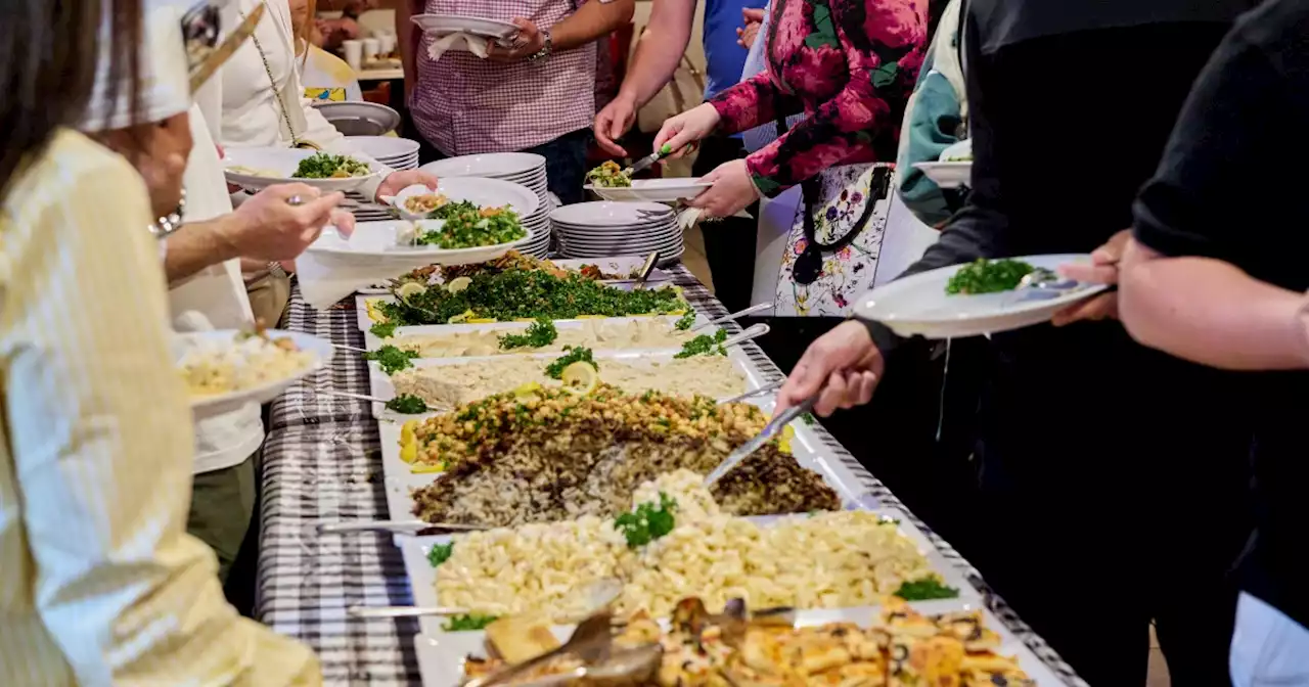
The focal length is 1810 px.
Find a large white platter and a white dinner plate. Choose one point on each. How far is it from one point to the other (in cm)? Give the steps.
Large white platter: at (461, 645), depth ≈ 165.8 cm
White dinner plate: at (965, 312), depth ≈ 163.2 cm
Difference across the image ≈ 55.0 cm
Depth difference = 165.8 - 163.2 = 2.6 cm
Distance = √(difference across the image² + depth difference²) = √(55.0² + 2.6²) = 55.1 cm
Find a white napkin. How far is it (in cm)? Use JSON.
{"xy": [346, 275], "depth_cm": 231.8}
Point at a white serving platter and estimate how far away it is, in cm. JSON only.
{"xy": [906, 528], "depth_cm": 186.8}
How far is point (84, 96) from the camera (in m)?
1.377
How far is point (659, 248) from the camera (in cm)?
287.9
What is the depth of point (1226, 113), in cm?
153.4
